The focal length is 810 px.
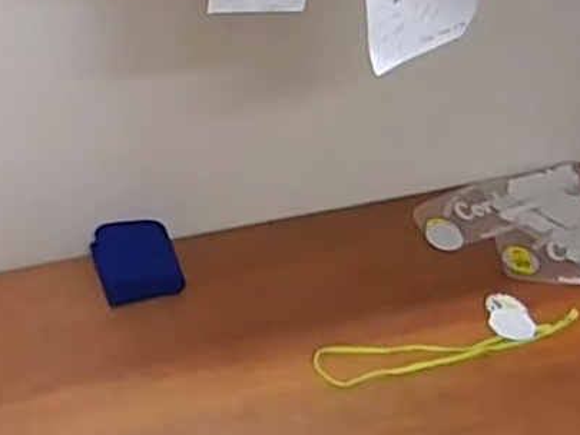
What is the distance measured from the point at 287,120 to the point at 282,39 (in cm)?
12.5

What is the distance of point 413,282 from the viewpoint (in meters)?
1.195

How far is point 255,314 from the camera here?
3.642ft

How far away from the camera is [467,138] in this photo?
1369 millimetres

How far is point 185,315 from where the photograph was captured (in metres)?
1.097

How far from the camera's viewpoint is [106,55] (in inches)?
40.88

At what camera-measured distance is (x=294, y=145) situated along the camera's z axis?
1.204 m

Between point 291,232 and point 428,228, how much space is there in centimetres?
21.4

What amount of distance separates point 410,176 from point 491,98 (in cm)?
18.9

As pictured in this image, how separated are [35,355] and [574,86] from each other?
966 millimetres

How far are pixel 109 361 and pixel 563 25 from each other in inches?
34.88

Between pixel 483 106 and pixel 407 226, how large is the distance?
0.250m

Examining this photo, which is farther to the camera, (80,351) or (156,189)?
(156,189)

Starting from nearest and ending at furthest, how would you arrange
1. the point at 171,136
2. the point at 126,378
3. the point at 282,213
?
the point at 126,378, the point at 171,136, the point at 282,213

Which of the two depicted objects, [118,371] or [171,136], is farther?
[171,136]

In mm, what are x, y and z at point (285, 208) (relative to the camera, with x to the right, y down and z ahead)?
(-8, -15, 1239)

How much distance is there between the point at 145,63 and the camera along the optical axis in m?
1.063

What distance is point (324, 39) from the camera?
45.11 inches

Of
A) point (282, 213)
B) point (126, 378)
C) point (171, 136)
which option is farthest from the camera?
point (282, 213)

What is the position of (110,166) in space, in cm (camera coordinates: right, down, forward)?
(-25.0, -7.1, 111.2)

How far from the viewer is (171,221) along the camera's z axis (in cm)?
117.4

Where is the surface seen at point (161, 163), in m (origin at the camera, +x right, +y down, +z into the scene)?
(-0.184, -0.076, 1.139)
